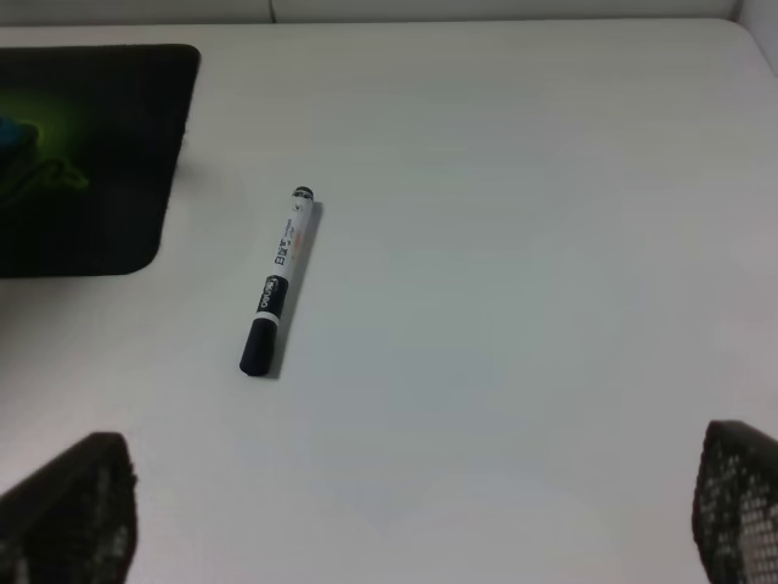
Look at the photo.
Sideways adjustment for the pen at (278, 281)? Left by 6.8 cm
